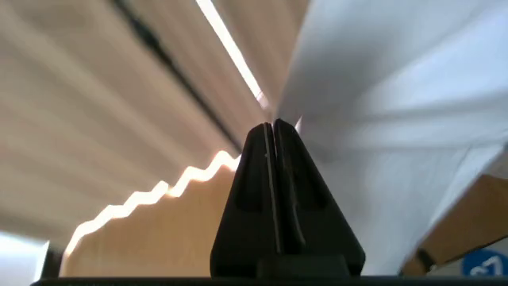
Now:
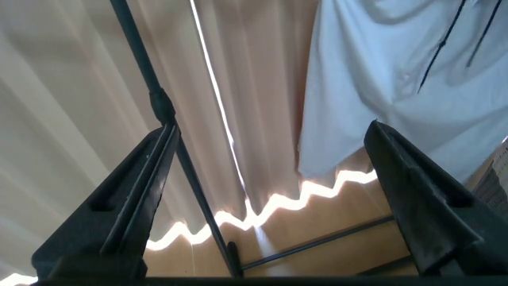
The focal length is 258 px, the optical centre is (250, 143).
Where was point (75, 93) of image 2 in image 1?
[86, 48]
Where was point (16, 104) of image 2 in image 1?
[46, 70]
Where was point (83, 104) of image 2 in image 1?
[97, 57]
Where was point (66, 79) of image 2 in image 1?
[74, 36]
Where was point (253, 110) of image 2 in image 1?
[253, 25]
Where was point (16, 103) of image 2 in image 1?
[46, 69]
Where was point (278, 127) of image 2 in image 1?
[284, 38]
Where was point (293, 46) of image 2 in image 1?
out of view
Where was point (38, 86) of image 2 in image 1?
[55, 48]
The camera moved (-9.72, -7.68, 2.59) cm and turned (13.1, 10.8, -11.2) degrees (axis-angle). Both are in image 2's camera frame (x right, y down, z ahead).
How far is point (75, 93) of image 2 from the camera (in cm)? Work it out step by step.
Same point in image 1: (86, 48)
Lens distortion: small
With the camera's turn undone = (86, 48) rotated by (-13.1, -10.8, 11.2) degrees = (43, 66)
Shift in x = 43 − 75 = -32 px
Pixels from centre = 43 − 250 = -207 px
Depth = (focal length × move right − pixels from centre × move ahead) ÷ shift = (258 × (-9.72) − (-207) × 2.59) ÷ (-32) = (-2507.76 − (-536.13)) ÷ (-32) = -1971.63 ÷ (-32) = 61.6 cm
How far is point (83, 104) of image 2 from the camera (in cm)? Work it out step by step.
Same point in image 1: (97, 57)
Lens distortion: small
With the camera's turn undone = (97, 57) rotated by (-13.1, -10.8, 11.2) degrees = (52, 77)
Shift in x = 52 − 83 = -31 px
Pixels from centre = 52 − 250 = -198 px
Depth = (focal length × move right − pixels from centre × move ahead) ÷ shift = (258 × (-9.72) − (-198) × 2.59) ÷ (-31) = (-2507.76 − (-512.82)) ÷ (-31) = -1994.94 ÷ (-31) = 64.4 cm
